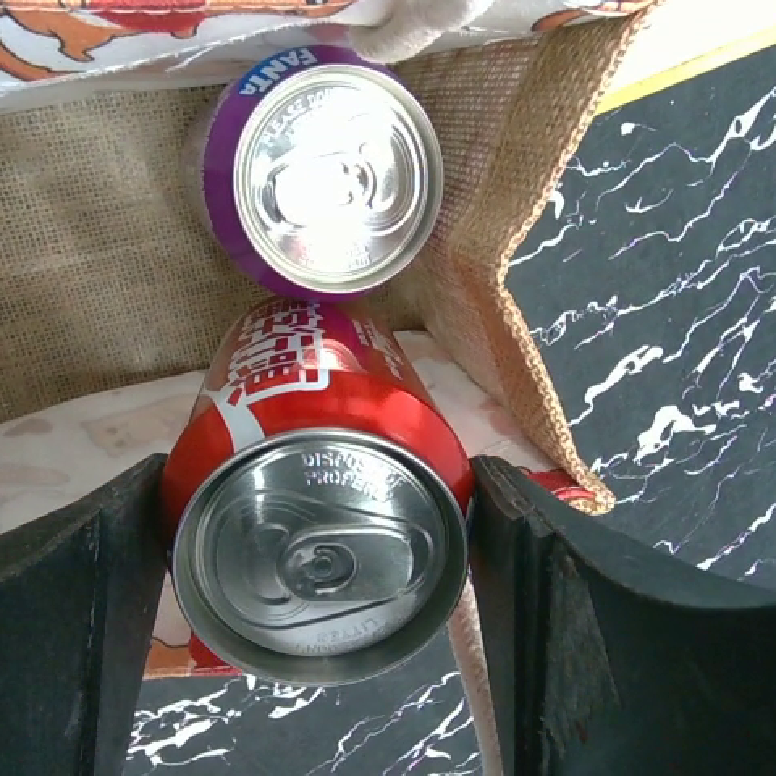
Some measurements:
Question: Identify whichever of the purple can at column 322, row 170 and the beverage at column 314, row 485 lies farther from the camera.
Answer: The purple can

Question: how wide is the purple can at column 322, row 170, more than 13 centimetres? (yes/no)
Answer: No

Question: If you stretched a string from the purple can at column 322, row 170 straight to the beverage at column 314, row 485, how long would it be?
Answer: 8.1 centimetres

